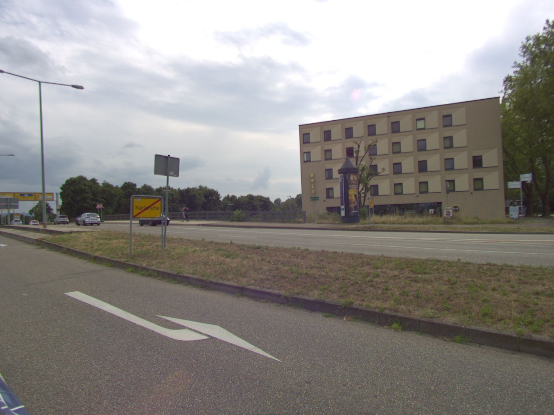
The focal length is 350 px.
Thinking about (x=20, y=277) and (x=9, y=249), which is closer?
(x=20, y=277)

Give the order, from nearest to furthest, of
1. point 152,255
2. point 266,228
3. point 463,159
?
point 152,255, point 266,228, point 463,159

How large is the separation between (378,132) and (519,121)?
68.6 feet

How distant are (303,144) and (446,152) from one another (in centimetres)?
1929

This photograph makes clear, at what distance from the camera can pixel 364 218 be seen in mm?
32388

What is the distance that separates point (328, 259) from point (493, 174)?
146 feet

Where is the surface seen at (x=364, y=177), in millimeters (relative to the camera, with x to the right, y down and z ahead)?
(8362, -2834, 33626)

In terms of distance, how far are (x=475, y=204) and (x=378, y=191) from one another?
11614 millimetres

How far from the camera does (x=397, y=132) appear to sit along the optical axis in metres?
47.6

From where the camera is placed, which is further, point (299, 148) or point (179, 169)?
point (299, 148)

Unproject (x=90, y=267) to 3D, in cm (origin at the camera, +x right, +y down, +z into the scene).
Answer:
(-512, 160, 927)

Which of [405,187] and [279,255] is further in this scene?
[405,187]

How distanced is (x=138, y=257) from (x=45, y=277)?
2.40 m

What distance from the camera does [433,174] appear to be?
45.9 metres

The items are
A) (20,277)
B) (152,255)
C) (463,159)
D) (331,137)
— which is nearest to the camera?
(20,277)

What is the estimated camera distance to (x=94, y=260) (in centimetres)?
1035

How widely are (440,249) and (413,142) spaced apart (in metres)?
39.9

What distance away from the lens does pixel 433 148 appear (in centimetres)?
4598

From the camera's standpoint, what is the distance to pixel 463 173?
147ft

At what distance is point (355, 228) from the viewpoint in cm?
2267

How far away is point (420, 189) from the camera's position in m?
46.7

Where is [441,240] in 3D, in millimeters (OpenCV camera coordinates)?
(6741, 1301, 14492)

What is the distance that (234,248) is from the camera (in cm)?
977
